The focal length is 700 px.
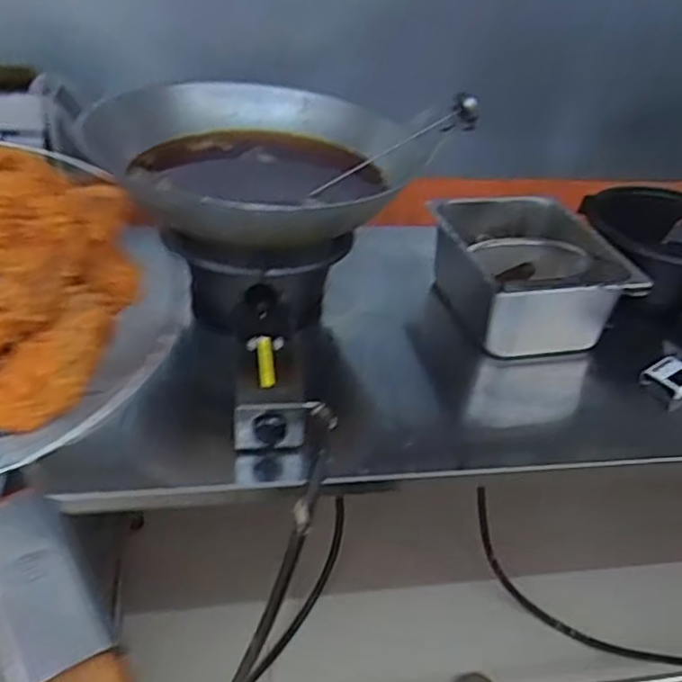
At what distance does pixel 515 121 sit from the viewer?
1.26 metres

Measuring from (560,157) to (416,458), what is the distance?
2.316 ft

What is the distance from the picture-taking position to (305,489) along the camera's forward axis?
0.88 metres

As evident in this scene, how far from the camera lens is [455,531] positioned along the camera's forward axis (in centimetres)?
200.9

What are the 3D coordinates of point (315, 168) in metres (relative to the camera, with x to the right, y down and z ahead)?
(-0.047, -0.316, 1.291)

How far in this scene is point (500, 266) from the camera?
124.5cm

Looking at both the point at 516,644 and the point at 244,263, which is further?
the point at 516,644

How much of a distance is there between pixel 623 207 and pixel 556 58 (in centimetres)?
29.3

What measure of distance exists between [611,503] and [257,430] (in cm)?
124.0

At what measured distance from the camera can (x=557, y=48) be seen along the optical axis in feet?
3.67

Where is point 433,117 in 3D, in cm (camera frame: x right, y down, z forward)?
(14.4, -34.9, 109.9)

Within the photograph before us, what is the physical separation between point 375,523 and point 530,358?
3.194 feet

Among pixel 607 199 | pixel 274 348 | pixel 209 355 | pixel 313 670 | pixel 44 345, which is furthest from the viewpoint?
pixel 313 670

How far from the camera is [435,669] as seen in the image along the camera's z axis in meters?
1.55

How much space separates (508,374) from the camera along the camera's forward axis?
1118 mm

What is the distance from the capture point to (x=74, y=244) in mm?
409

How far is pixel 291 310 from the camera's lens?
1073 mm

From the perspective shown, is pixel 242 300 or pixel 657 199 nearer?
pixel 242 300

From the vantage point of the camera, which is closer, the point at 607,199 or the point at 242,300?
the point at 242,300

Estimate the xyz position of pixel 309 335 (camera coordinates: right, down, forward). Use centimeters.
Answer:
(-5.5, -1.0, 120.7)

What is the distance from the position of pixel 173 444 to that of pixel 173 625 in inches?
28.23

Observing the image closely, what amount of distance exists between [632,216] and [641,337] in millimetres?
222

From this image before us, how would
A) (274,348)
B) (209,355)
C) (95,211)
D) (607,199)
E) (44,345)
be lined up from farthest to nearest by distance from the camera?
(607,199), (209,355), (274,348), (95,211), (44,345)
